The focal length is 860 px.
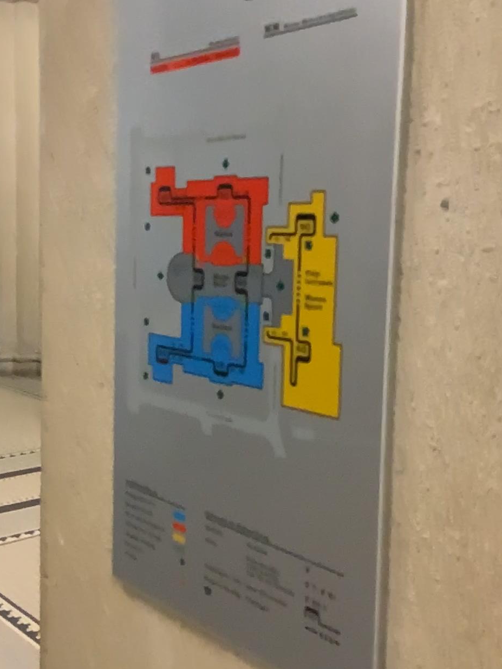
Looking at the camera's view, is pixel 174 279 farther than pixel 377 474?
Yes

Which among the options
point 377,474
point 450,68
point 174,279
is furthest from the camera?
point 174,279

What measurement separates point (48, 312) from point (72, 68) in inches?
13.2

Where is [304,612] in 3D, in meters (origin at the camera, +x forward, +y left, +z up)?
(0.84, -0.05, -0.27)

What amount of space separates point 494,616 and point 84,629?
26.1 inches

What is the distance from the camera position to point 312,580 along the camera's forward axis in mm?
831

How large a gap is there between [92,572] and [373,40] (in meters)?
0.77

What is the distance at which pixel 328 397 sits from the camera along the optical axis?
0.80m

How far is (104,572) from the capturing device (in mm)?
1124

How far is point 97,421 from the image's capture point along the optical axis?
1.11m

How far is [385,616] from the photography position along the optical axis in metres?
0.78

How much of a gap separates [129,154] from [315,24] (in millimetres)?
311

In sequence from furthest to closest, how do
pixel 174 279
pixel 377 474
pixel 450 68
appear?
pixel 174 279 → pixel 377 474 → pixel 450 68

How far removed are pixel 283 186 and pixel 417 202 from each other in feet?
0.49

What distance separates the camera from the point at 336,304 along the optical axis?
783 mm

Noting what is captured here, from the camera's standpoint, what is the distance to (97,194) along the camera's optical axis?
3.53 ft

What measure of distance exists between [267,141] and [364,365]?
244 millimetres

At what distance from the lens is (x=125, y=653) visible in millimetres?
1106

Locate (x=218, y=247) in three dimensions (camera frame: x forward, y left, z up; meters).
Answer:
(0.90, 0.03, 0.09)

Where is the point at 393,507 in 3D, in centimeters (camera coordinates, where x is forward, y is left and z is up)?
(76, -13, -15)

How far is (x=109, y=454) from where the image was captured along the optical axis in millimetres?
1087

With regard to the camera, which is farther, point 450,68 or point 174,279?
point 174,279
